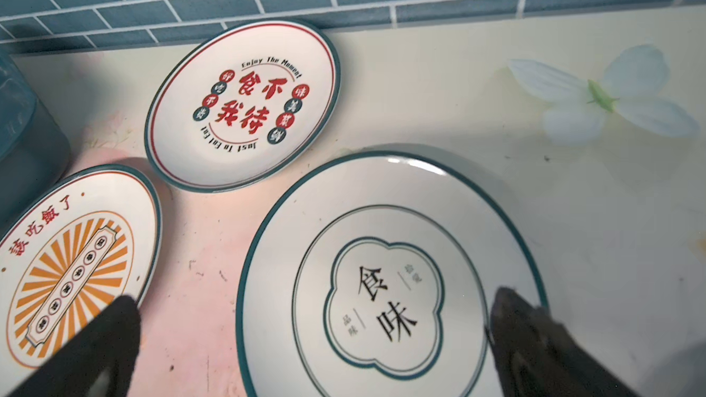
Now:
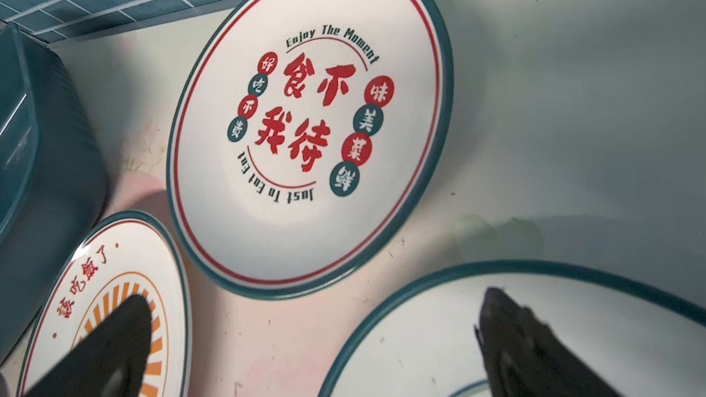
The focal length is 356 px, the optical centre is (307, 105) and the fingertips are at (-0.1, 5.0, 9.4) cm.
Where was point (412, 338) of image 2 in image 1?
[310, 199]
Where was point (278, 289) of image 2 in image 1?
[229, 186]
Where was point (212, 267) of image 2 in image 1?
[183, 183]
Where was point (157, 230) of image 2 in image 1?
[132, 174]
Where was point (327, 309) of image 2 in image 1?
[261, 204]
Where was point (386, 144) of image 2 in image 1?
[302, 117]
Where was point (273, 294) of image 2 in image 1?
[226, 188]
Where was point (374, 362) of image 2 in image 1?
[288, 214]
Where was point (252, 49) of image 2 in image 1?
[215, 67]
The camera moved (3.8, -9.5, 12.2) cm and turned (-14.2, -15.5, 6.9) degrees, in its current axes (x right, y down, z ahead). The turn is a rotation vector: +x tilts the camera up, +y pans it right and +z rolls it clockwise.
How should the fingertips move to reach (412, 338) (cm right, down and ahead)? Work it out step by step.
In image 1: (310, 199)
Lens distortion: small
Corrected for the turn = (310, 199) rotated by (14.2, 15.5, -6.9) degrees = (414, 103)
Parallax in y = 103 - 338 = -235 px
Pixels from centre = 103 - 105 = -2 px
Depth = (focal length * move down - pixels from centre * move ahead) / parallax = (356 * (-9.5) - (-2) * 12.2) / (-235) = (-3382 - (-24.4)) / (-235) = -3357.6 / (-235) = 14.3 cm
Right of the camera: about 4.2 cm
Down from the camera: about 8.7 cm
From the fingertips = (right, down, depth) - fingertips = (4.2, 8.7, 14.3) - (-0.1, 5.0, 9.4) = (4.3, 3.7, 4.9) cm
Is that point where the fingertips would close? no
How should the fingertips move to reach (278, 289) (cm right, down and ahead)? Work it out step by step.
In image 1: (229, 186)
Lens distortion: small
Corrected for the turn = (229, 186) rotated by (14.2, 15.5, -6.9) degrees = (332, 98)
Parallax in y = 98 - 289 = -191 px
Pixels from centre = 98 - 105 = -7 px
Depth = (focal length * move down - pixels from centre * move ahead) / parallax = (356 * (-9.5) - (-7) * 12.2) / (-191) = (-3382 - (-85.4)) / (-191) = -3296.6 / (-191) = 17.3 cm
Right of the camera: about -1.4 cm
Down from the camera: about 8.3 cm
From the fingertips = (right, down, depth) - fingertips = (-1.4, 8.3, 17.3) - (-0.1, 5.0, 9.4) = (-1.3, 3.3, 7.9) cm
Is that point where the fingertips would close? no
